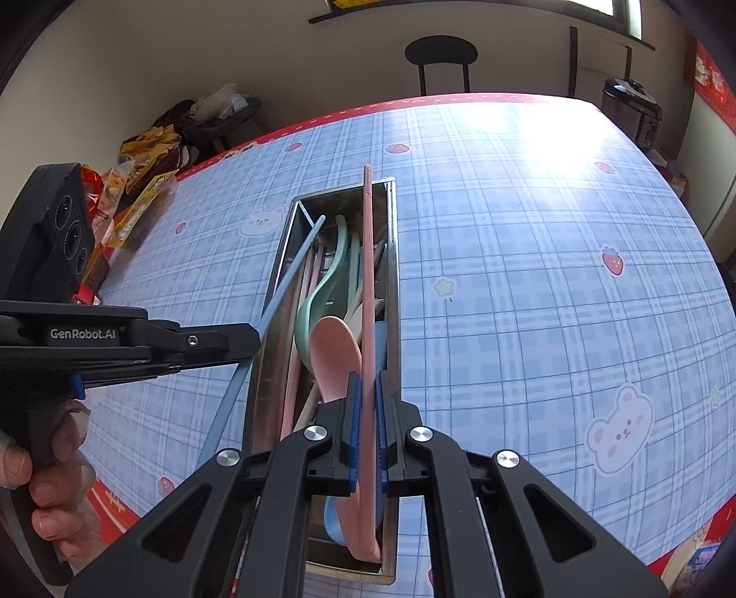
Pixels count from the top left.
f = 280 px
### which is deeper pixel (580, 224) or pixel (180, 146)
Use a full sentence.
Of the two, pixel (580, 224) and pixel (180, 146), the farther is pixel (180, 146).

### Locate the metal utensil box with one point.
(393, 276)

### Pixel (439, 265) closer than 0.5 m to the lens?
yes

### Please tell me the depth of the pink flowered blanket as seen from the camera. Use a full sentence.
There isn't a pink flowered blanket in this view.

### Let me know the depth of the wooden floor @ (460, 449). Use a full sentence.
I don't see a wooden floor.

